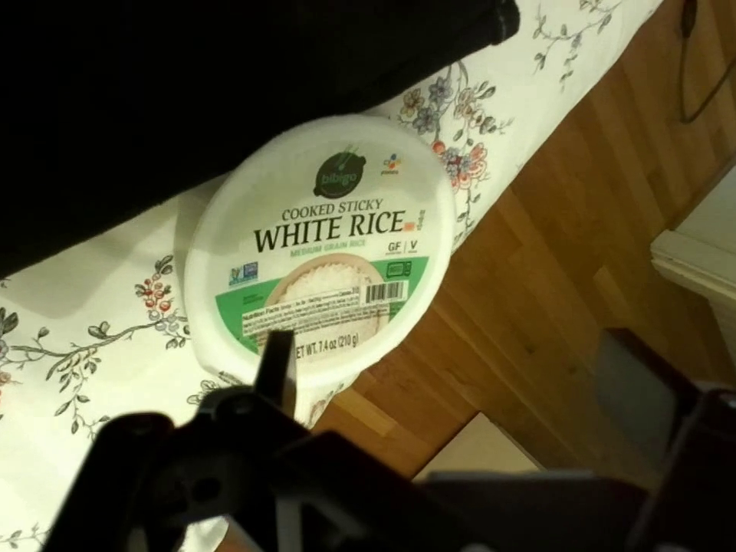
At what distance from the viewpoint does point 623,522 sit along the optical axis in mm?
87

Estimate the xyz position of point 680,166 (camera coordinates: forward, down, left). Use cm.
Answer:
(165.3, -31.3, -89.3)

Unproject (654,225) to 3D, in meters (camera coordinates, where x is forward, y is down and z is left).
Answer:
(1.707, -0.151, -0.847)

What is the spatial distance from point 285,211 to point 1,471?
17.1 cm

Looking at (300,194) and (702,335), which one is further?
(702,335)

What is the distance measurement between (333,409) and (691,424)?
1290 mm

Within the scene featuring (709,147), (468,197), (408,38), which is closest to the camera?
(408,38)

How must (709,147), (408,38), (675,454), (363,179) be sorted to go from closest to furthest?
(675,454) → (408,38) → (363,179) → (709,147)

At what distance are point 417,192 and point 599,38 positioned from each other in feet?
0.487

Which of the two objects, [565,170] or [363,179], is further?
[565,170]

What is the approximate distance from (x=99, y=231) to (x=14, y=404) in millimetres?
100

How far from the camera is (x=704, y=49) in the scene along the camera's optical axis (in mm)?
1483

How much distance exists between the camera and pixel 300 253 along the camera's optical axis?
247 millimetres

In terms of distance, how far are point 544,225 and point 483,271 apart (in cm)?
20.9

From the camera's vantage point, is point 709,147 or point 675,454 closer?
point 675,454

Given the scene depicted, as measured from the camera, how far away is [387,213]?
26.1cm

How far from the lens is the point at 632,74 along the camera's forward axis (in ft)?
4.537

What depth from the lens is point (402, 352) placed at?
1.385m

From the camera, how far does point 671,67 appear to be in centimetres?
145.0

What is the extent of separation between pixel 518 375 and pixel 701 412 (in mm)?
1634

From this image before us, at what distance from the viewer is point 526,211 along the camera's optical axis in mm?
1387

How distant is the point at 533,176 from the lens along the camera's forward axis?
134.7 cm

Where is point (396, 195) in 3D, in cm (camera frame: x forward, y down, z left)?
(25.7, -3.7, -1.3)
